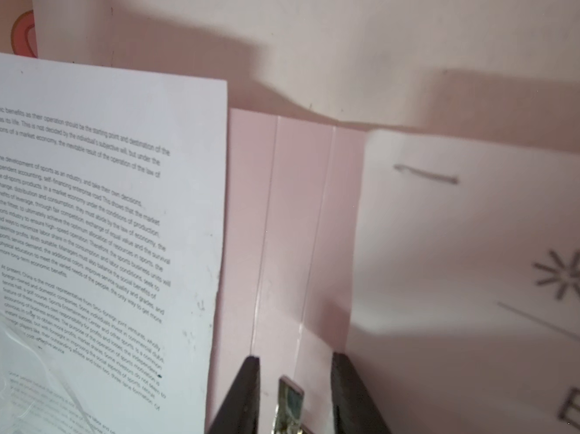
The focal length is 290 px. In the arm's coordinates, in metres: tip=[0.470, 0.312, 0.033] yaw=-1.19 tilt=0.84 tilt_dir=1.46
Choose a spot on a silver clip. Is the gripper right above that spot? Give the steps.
Silver clip: at (289, 414)
Spot straight below the gripper: (315, 354)
Gap right in the image: about -0.013 m
Gap up in the image: about -0.029 m
Image right, in the arm's axes = (cos(yaw), sin(yaw)) = (cos(-1.19), sin(-1.19)) = (0.372, -0.928)
Image up, in the arm's axes = (-sin(yaw), cos(yaw)) = (0.928, 0.372)
Move = gap right * image right + gap up * image up = -0.013 * (0.372, -0.928) + (-0.029) * (0.928, 0.372) = (-0.032, 0.001) m
Target = tip + move = (0.470, 0.312) + (-0.032, 0.001) = (0.438, 0.313) m
Length of the move = sqrt((-0.032)^2 + 0.001^2) = 0.032 m
Lined up (within 0.02 m)? 0.032 >= 0.02, so no
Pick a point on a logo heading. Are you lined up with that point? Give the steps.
Logo heading: at (570, 276)
Spot straight below the gripper: (315, 354)
Gap right in the image: about 0.063 m
Gap up in the image: about 0.041 m
Image right, in the arm's axes = (cos(yaw), sin(yaw)) = (cos(-1.19), sin(-1.19)) = (0.372, -0.928)
Image up, in the arm's axes = (-sin(yaw), cos(yaw)) = (0.928, 0.372)
Move = gap right * image right + gap up * image up = 0.063 * (0.372, -0.928) + 0.041 * (0.928, 0.372) = (0.061, -0.043) m
Target = tip + move = (0.470, 0.312) + (0.061, -0.043) = (0.531, 0.269) m
Length of the move = sqrt(0.061^2 + (-0.043)^2) = 0.075 m
Lined up (within 0.02 m)? 0.075 >= 0.02, so no
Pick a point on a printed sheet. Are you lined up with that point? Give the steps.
Printed sheet: at (79, 215)
Spot straight below the gripper: (315, 354)
Gap right in the image: about -0.136 m
Gap up in the image: about 0.037 m
Image right, in the arm's axes = (cos(yaw), sin(yaw)) = (cos(-1.19), sin(-1.19)) = (0.372, -0.928)
Image up, in the arm's axes = (-sin(yaw), cos(yaw)) = (0.928, 0.372)
Move = gap right * image right + gap up * image up = -0.136 * (0.372, -0.928) + 0.037 * (0.928, 0.372) = (-0.016, 0.140) m
Target = tip + move = (0.470, 0.312) + (-0.016, 0.140) = (0.454, 0.452) m
Length of the move = sqrt((-0.016)^2 + 0.140^2) = 0.141 m
Lined up (within 0.02 m)? 0.141 >= 0.02, so no
